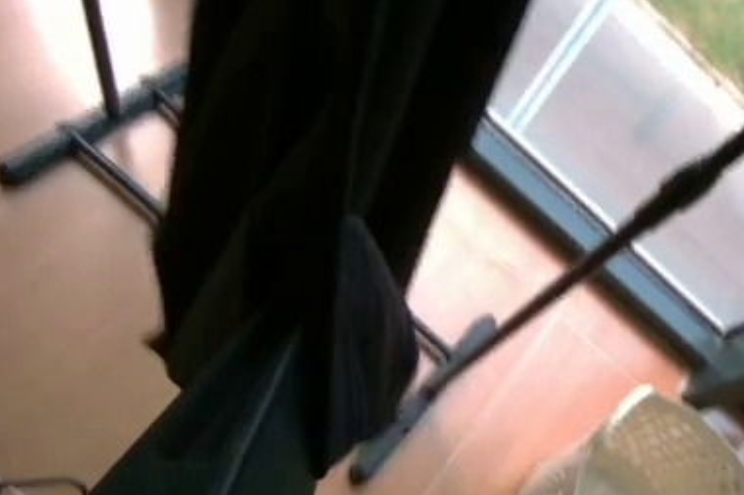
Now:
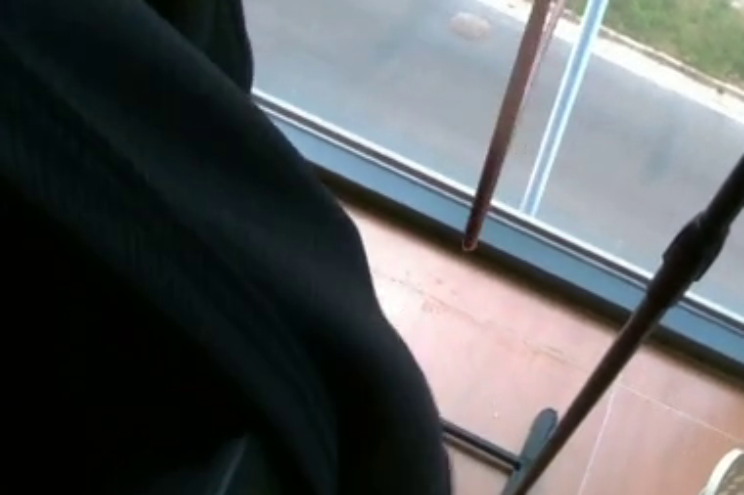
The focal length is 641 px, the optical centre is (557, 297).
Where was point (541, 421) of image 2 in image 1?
[479, 323]
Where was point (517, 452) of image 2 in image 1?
[451, 345]
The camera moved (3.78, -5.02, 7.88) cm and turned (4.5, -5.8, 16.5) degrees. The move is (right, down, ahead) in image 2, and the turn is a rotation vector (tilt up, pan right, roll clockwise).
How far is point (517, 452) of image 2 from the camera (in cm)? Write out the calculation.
In image 1: (451, 345)
Lens distortion: small
Corrected for the turn = (451, 345) rotated by (-4.5, 5.8, -16.5) degrees = (540, 414)
Shift in y = 414 - 452 = -38 px
Pixels from centre = 414 - 297 = 117 px
Depth = (focal length · move down - pixels from centre · move ahead) / shift = (641 · (-5.02) - 117 · 7.88) / (-38) = (-3217.82 - 921.96) / (-38) = -4139.78 / (-38) = 108.9 cm
